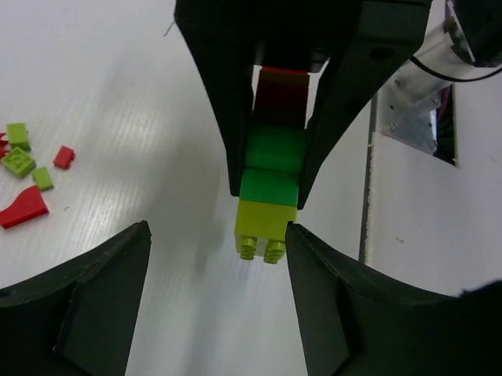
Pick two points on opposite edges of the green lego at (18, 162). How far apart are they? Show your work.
True size ≈ 1.6 cm
Edge pixels: (11, 170), (27, 154)
Apparent size = √((27 − 11)² + (170 − 154)²) = 23 px
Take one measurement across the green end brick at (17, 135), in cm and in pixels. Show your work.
True size ≈ 1.9 cm
Edge pixels: (15, 123), (19, 147)
Apparent size = √((19 − 15)² + (147 − 123)²) = 24 px
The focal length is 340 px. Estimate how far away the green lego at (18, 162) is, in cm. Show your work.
Depth = focal length × true size ÷ apparent size = 340 × 1.6 ÷ 23 = 23.7 cm
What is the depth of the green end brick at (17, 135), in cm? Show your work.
Depth = focal length × true size ÷ apparent size = 340 × 1.9 ÷ 24 = 26.9 cm
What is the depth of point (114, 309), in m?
0.108
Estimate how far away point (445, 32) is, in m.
0.362
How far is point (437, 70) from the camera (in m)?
0.380
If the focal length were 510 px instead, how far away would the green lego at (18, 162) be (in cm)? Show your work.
Depth = focal length × true size ÷ apparent size = 510 × 1.6 ÷ 23 = 35.5 cm
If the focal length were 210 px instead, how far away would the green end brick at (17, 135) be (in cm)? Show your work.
Depth = focal length × true size ÷ apparent size = 210 × 1.9 ÷ 24 = 16.6 cm
